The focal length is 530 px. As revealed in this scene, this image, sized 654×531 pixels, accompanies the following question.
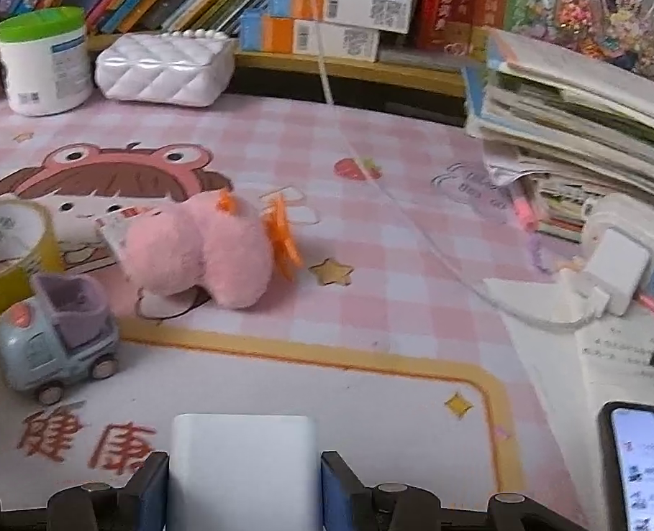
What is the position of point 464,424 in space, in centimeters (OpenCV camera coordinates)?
(6.8, 7.5, 24.7)

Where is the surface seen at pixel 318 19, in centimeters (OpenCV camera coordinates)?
(-0.1, -26.0, 52.7)

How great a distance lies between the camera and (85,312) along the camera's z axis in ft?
0.733

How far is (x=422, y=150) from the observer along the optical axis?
1.594 feet

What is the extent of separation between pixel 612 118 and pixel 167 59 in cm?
38.4

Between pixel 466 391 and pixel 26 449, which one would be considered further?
pixel 466 391

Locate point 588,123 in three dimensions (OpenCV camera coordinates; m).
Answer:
(0.191, -0.106, 0.346)

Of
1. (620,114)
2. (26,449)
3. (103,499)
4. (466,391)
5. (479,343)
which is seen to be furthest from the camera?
(620,114)

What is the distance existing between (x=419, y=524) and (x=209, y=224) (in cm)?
21.2

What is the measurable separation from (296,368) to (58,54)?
0.397 metres

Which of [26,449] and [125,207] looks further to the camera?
[125,207]

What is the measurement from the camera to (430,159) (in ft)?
1.545

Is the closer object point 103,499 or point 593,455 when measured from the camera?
point 103,499

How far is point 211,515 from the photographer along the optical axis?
4.55 inches

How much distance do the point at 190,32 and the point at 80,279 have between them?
1.361ft

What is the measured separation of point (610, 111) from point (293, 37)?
1.108 ft

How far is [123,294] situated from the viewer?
287mm

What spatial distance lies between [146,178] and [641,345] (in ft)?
1.206

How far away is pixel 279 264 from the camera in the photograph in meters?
0.316

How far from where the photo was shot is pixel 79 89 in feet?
1.590

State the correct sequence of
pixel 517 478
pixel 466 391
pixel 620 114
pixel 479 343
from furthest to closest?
pixel 620 114 → pixel 479 343 → pixel 466 391 → pixel 517 478

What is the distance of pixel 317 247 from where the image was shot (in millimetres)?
344

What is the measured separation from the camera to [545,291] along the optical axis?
0.339 m
